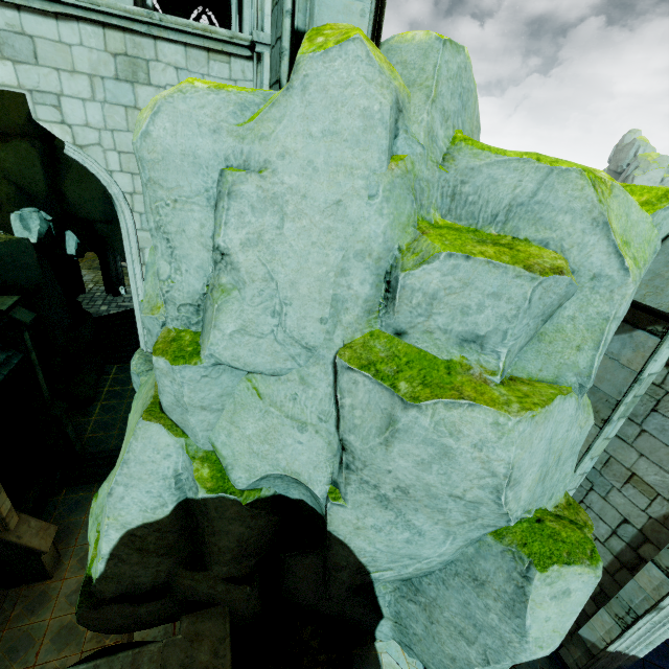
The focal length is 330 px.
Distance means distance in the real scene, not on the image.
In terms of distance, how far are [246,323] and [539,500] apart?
4.20 metres

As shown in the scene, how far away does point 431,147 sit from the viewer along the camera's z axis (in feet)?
12.2

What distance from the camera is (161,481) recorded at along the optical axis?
15.7 feet

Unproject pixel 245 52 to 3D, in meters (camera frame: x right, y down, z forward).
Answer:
(-1.83, -5.78, 6.86)

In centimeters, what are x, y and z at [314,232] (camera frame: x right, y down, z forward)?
(-21, -107, 353)

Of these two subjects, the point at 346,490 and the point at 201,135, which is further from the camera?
the point at 346,490

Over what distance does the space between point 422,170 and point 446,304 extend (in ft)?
5.13

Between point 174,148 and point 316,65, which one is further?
point 174,148

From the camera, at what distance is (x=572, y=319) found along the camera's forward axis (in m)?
3.62

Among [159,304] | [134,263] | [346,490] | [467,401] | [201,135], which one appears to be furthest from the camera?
[134,263]

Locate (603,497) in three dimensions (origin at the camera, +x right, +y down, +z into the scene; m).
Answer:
(4.22, 2.55, 5.25)

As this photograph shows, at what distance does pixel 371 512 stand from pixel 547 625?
2.09 metres

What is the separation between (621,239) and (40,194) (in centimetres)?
2356

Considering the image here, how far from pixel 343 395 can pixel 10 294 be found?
1955cm

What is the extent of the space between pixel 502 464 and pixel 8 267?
20.8 m

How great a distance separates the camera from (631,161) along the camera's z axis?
57000 millimetres

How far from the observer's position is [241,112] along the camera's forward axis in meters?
3.37

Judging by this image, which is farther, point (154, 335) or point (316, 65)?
point (154, 335)

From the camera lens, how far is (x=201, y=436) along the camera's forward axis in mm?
4621

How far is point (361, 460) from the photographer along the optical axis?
3.59 meters

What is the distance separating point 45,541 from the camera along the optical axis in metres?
11.8

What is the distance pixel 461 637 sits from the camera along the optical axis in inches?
168

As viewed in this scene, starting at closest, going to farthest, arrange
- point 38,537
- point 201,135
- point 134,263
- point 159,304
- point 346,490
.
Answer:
point 201,135 < point 346,490 < point 159,304 < point 134,263 < point 38,537
